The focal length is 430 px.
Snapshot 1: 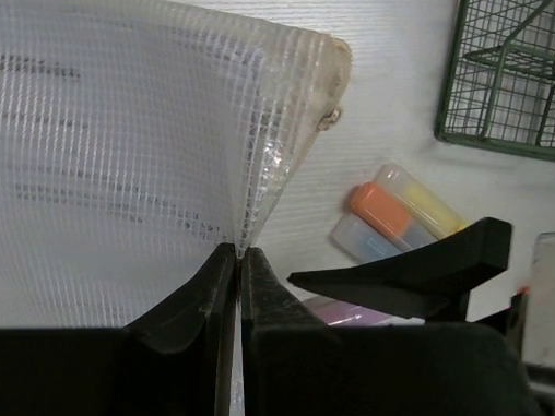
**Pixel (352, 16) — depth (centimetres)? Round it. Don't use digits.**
twenty-nine centimetres

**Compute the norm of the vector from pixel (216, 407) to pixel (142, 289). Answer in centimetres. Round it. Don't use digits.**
seventeen centimetres

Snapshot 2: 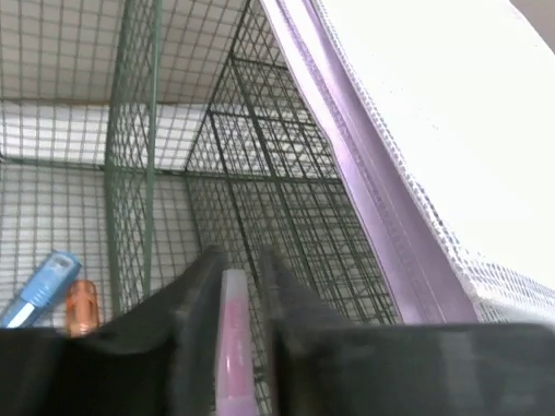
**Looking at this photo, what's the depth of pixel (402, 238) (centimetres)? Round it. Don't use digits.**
fifteen centimetres

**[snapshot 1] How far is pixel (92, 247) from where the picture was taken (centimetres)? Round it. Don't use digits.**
twenty-five centimetres

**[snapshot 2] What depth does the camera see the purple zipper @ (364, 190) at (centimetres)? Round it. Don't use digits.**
sixteen centimetres

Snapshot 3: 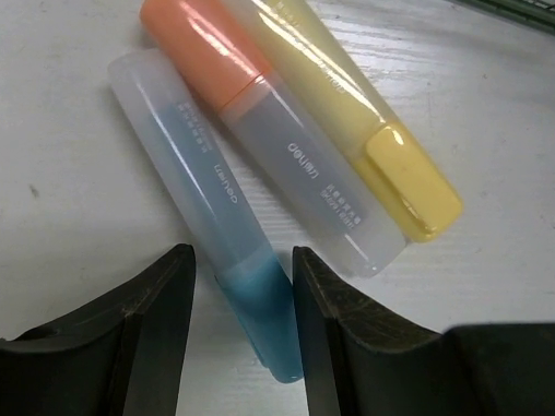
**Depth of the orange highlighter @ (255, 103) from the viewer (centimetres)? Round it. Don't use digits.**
fourteen centimetres

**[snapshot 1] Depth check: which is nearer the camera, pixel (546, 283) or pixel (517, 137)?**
pixel (546, 283)

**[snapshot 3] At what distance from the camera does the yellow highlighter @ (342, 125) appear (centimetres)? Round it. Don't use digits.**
fourteen centimetres

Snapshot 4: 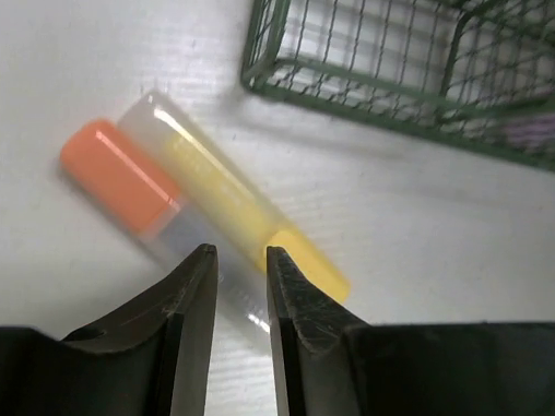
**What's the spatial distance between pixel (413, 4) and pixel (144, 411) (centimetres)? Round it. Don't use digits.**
twenty centimetres

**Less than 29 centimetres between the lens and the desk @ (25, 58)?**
yep

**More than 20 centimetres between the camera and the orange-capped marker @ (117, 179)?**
nope

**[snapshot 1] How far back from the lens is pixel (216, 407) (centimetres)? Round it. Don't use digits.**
nine centimetres

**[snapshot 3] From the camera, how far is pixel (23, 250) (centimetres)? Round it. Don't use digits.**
fourteen centimetres

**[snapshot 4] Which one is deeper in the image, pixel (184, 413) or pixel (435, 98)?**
pixel (435, 98)

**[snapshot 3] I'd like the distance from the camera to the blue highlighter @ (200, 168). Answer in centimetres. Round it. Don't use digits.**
thirteen centimetres

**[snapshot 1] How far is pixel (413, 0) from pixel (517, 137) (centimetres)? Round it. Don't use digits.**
fourteen centimetres

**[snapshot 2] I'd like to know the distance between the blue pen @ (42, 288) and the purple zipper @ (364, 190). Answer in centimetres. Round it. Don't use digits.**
twenty-six centimetres

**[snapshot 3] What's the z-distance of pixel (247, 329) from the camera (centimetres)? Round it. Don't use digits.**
fourteen centimetres

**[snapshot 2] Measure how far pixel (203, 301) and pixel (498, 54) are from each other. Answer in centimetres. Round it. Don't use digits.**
thirty-one centimetres

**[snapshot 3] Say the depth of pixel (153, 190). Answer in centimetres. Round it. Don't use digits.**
fifteen centimetres

